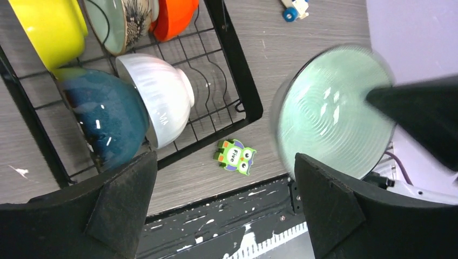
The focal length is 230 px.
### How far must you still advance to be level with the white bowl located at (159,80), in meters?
0.116 m.

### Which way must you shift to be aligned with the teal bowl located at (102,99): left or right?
Left.

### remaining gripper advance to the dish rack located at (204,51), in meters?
0.281 m.

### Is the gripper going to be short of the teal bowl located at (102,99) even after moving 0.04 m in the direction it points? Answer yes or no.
Yes.

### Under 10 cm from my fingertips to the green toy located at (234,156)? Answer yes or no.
No.

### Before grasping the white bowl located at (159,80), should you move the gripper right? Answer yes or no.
No.

